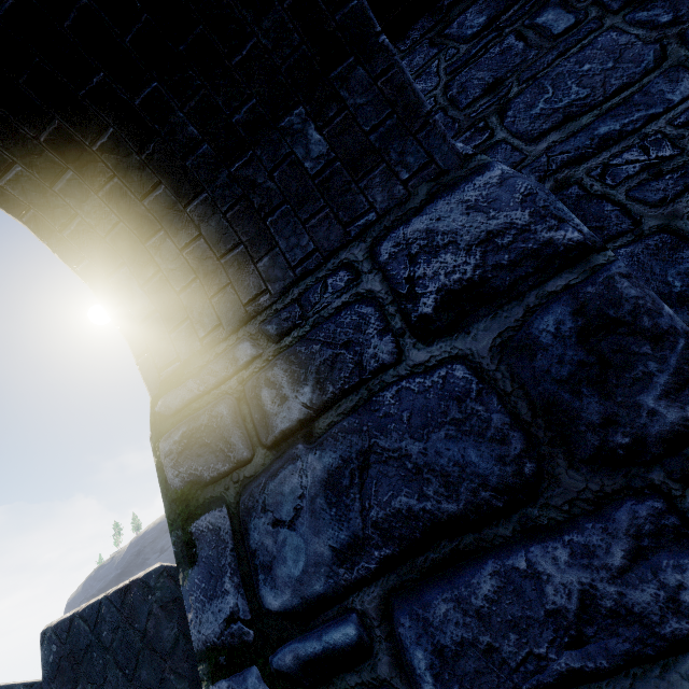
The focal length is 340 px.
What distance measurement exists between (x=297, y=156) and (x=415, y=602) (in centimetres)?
204

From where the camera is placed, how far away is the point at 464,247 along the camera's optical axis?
145cm

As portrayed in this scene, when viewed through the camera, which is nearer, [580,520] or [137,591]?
[580,520]

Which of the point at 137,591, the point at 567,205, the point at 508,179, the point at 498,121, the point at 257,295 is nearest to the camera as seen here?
the point at 508,179

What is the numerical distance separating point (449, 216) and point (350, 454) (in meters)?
1.11

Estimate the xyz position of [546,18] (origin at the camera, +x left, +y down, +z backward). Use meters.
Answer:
(-1.94, -3.13, -3.31)

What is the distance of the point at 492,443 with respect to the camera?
1247 millimetres

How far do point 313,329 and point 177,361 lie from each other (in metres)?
0.90

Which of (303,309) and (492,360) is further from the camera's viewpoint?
(303,309)

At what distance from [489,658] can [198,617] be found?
1.25 metres

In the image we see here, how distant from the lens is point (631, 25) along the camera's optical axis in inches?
117

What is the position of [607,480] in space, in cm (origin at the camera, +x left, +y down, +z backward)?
(-83, 43, -109)

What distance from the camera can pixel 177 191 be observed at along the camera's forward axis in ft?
6.28

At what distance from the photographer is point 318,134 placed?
1.75 metres

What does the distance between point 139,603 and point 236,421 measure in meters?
1.70

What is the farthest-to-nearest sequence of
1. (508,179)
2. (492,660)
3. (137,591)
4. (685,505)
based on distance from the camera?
(137,591), (508,179), (492,660), (685,505)

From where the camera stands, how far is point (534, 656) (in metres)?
1.07

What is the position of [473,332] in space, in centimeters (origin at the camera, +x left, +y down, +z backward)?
(-51, -5, -136)

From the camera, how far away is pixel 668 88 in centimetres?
275

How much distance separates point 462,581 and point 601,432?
69cm

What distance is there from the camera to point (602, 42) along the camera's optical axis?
3039 mm

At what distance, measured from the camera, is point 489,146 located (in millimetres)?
3250

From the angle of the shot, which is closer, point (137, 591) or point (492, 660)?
point (492, 660)
